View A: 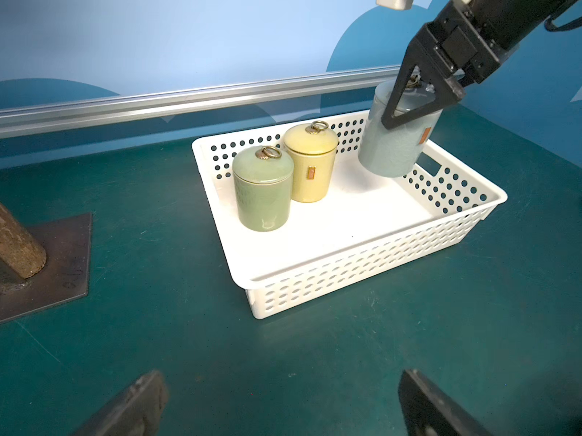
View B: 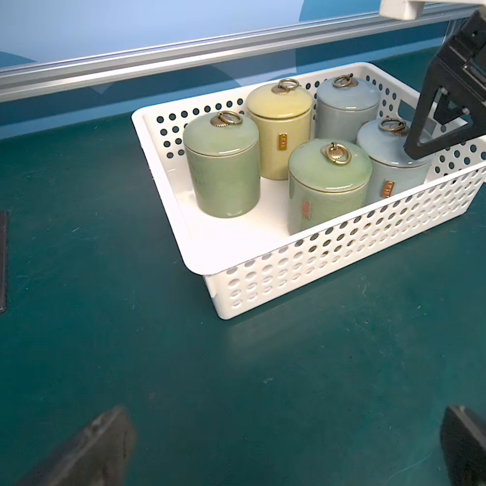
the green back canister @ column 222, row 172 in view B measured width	0.073 meters.
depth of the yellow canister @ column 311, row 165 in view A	0.343 meters.
